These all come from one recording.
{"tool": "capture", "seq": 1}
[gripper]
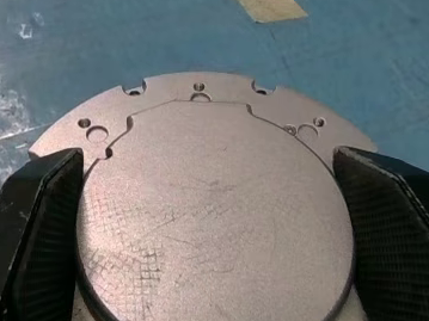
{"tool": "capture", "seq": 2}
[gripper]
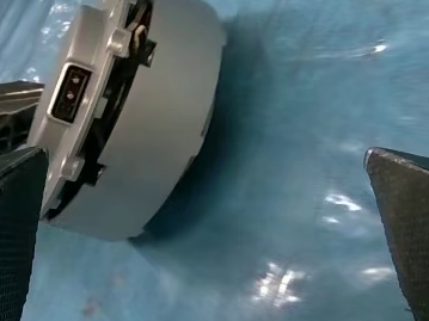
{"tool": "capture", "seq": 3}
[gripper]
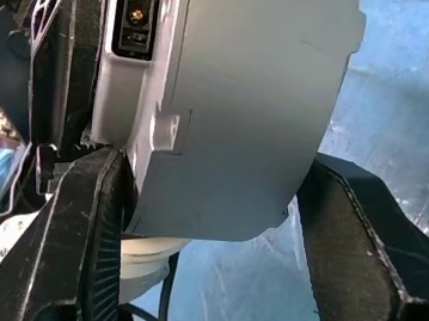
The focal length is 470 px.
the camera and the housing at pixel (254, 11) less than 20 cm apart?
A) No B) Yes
B)
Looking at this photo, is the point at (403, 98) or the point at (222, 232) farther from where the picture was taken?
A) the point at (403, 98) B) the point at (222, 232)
A)
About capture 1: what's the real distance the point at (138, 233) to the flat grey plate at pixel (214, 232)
1.4 cm
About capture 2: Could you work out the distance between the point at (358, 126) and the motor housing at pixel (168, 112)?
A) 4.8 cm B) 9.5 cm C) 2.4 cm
A)
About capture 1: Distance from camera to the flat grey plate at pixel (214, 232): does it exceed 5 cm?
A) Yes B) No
A)
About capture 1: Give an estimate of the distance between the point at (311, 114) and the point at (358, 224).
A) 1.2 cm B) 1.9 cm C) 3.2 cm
C)
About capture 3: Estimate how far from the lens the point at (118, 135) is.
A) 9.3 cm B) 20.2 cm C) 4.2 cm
A)
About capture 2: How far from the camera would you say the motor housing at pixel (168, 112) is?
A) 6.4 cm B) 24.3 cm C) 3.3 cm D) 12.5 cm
D)
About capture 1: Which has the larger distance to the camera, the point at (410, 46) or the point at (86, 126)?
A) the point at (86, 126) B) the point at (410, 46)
B)
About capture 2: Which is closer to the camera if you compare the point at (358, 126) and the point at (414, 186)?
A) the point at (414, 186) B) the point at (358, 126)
A)
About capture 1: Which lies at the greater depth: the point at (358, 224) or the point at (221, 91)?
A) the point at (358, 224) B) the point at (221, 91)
B)
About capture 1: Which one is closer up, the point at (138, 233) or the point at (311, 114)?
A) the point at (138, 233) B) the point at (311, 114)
A)
